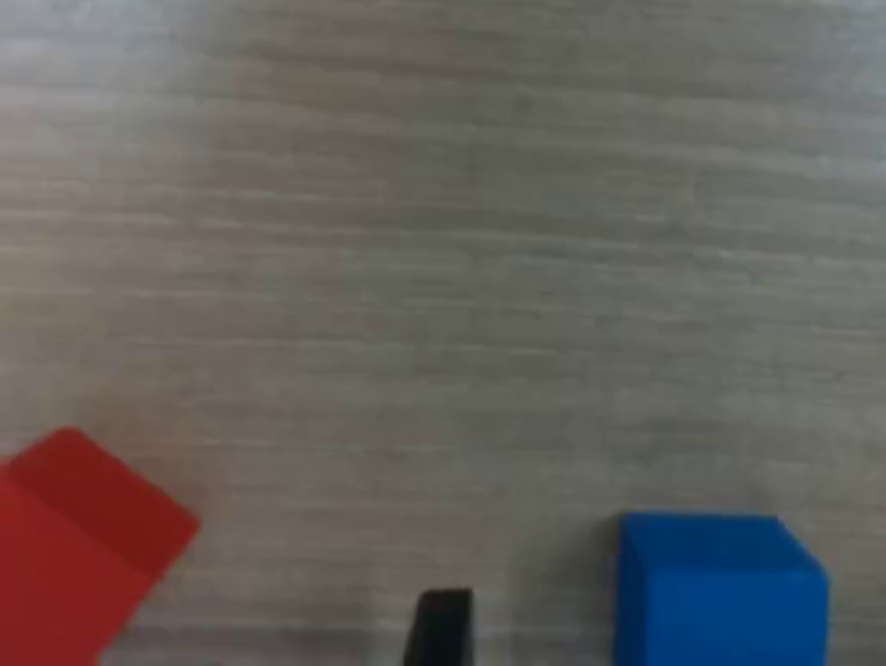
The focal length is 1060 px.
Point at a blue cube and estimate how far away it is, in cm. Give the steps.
Position in the image: (716, 588)
Edges: (619, 589), (827, 589)
Apparent span = 827 - 619 = 208 px
Real span: about 3.1 cm
Distance from the camera = focal length * real span / apparent span = 1060 * 3.1 / 208 = 15.8 cm
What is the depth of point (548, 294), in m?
0.167
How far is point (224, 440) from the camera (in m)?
0.164
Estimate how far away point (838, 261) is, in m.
0.171
